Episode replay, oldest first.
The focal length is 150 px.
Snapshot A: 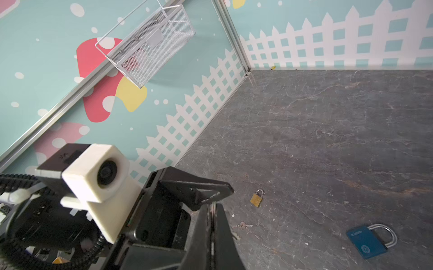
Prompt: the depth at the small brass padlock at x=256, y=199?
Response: approximately 39.6 centimeters

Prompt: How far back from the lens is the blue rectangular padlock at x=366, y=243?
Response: approximately 25.5 centimeters

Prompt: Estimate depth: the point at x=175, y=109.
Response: approximately 68.8 centimeters

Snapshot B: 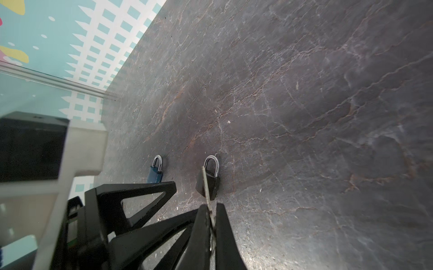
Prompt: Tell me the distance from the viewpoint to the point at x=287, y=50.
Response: approximately 16.2 centimeters

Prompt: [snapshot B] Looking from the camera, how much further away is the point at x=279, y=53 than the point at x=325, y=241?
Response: approximately 4.8 centimeters

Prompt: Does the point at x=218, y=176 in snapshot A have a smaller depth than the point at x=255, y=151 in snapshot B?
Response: nope

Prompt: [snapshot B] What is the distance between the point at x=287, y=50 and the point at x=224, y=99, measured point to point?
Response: approximately 9.0 centimeters

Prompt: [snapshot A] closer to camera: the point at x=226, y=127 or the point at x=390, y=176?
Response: the point at x=390, y=176

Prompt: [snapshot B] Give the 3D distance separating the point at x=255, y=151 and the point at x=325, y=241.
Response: approximately 8.8 centimeters

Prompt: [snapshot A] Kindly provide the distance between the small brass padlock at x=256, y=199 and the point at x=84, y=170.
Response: approximately 38.6 centimeters

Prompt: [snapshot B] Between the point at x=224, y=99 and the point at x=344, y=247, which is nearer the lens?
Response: the point at x=344, y=247

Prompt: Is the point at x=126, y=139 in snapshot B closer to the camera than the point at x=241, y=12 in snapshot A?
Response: yep

